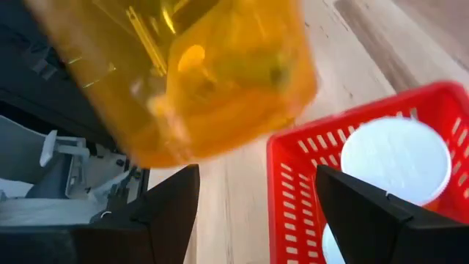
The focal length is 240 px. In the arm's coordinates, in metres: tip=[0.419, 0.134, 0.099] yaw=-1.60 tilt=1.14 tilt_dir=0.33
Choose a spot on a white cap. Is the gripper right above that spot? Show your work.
White cap: at (394, 156)
Where the gripper would land: (339, 224)
Error right in the image ≈ 0.051 m
Error up in the image ≈ 0.007 m
Image right, in the arm's axes = (cos(yaw), sin(yaw)) = (cos(-1.60), sin(-1.60)) = (-0.029, -1.000)
Image up, in the arm's axes = (-sin(yaw), cos(yaw)) = (1.000, -0.029)
Move = error right * image right + error up * image up = 0.051 * (-0.029, -1.000) + 0.007 * (1.000, -0.029) = (0.006, -0.051) m
Goal = tip + move = (0.419, 0.134) + (0.006, -0.051) = (0.425, 0.083) m
Distance to move = sqrt(0.006^2 + (-0.051)^2) = 0.051 m
Lined up (within 0.02 m)? 0.051 >= 0.02, so no
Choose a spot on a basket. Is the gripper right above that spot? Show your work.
Basket: at (305, 147)
Where the gripper would land: (339, 224)
Error right in the image ≈ 0.000 m
Error up in the image ≈ 0.047 m
Image right, in the arm's axes = (cos(yaw), sin(yaw)) = (cos(-1.60), sin(-1.60)) = (-0.029, -1.000)
Image up, in the arm's axes = (-sin(yaw), cos(yaw)) = (1.000, -0.029)
Move = error right * image right + error up * image up = 0.000 * (-0.029, -1.000) + 0.047 * (1.000, -0.029) = (0.047, -0.001) m
Goal = tip + move = (0.419, 0.134) + (0.047, -0.001) = (0.466, 0.133) m
Distance to move = sqrt(0.047^2 + (-0.001)^2) = 0.047 m
Lined up (within 0.02 m)? 0.047 >= 0.02, so no
